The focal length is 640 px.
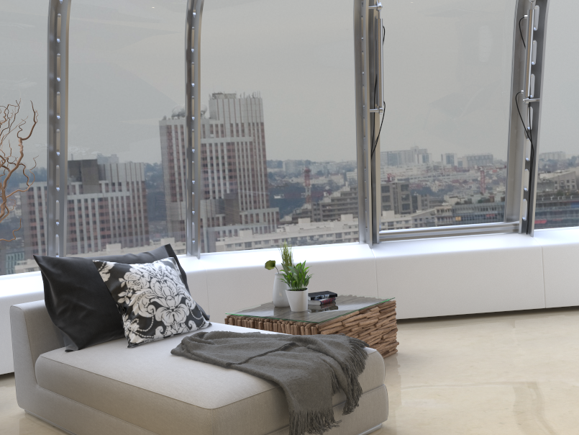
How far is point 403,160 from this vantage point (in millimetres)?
6090

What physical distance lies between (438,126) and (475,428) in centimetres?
336

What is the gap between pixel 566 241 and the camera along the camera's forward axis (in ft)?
19.4

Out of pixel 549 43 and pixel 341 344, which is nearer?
pixel 341 344

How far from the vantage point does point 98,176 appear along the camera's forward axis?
5.53m

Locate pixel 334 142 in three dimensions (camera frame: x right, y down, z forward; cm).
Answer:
(43, -71, 600)

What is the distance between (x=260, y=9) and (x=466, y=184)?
256cm

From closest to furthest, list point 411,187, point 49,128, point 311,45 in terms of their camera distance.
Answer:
point 49,128 < point 311,45 < point 411,187

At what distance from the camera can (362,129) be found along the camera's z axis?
19.5ft

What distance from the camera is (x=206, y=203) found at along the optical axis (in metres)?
6.13

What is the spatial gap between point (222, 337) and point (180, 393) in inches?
27.6

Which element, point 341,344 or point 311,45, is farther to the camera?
point 311,45

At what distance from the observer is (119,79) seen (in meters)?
5.39

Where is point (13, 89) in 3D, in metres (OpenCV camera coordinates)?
(-2.15, -0.99, 4.96)

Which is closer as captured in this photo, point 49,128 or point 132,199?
point 49,128

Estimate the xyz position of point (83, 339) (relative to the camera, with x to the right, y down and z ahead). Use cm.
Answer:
(-120, 71, 373)

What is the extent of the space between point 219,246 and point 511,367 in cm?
303

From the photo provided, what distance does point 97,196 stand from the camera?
18.3 ft

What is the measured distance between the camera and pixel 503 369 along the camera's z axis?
4.26 m

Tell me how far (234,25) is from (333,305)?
264 cm

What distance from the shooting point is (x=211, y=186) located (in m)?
6.08

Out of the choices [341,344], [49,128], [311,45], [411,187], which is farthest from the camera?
[411,187]

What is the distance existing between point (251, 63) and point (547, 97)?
279 cm
